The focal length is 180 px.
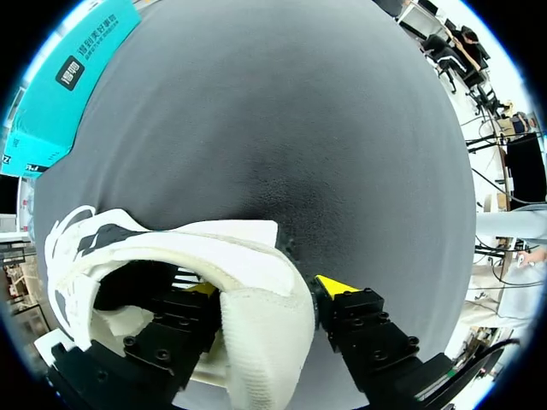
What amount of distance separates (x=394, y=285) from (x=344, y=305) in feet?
0.431

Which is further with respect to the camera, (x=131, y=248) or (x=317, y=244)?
(x=317, y=244)

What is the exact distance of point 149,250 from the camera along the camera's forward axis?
0.216 feet

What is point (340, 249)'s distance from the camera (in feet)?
0.482

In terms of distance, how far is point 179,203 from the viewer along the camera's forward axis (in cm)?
14.2

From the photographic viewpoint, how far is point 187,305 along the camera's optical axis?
0.216 ft

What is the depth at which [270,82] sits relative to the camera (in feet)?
0.493

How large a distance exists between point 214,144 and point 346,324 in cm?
15.9

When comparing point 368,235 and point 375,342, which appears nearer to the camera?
point 375,342

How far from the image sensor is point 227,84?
0.487 ft

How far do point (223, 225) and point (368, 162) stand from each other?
0.464 ft

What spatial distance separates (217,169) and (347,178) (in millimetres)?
113

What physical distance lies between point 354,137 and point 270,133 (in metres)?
0.081

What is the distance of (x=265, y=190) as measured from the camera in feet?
0.479

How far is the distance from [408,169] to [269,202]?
156 mm

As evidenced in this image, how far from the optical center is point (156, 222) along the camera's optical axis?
0.141 metres

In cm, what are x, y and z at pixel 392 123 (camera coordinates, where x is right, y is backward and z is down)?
(13.8, -15.5, -9.8)

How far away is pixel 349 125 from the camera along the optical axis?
15.2cm

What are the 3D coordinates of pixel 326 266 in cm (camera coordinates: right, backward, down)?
(4.7, -14.6, 4.9)

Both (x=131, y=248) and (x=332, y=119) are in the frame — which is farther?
(x=332, y=119)

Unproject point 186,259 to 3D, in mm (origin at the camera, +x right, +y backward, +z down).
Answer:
(-35, -67, 21)
